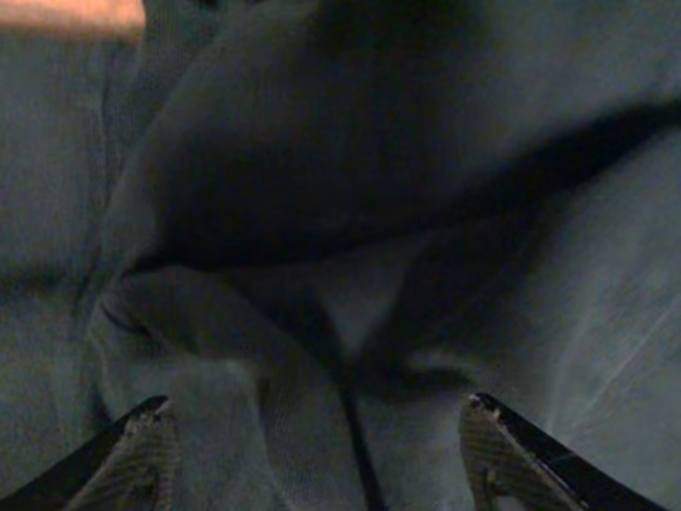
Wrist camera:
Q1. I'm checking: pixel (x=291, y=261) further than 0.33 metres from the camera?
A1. no

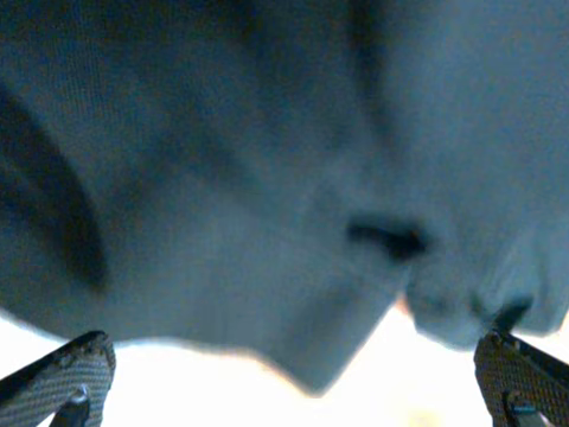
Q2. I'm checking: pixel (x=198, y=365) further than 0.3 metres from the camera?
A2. no

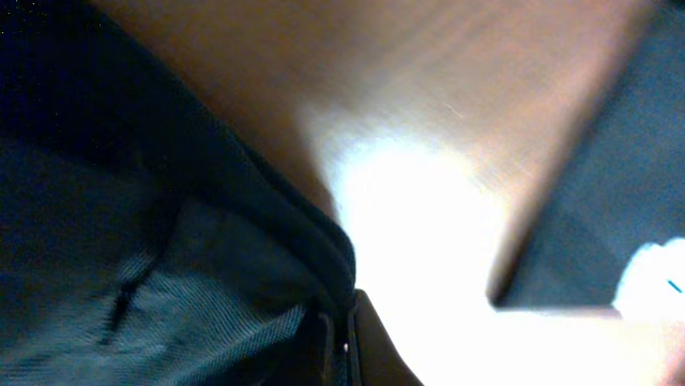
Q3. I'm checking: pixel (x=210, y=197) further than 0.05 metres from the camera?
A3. yes

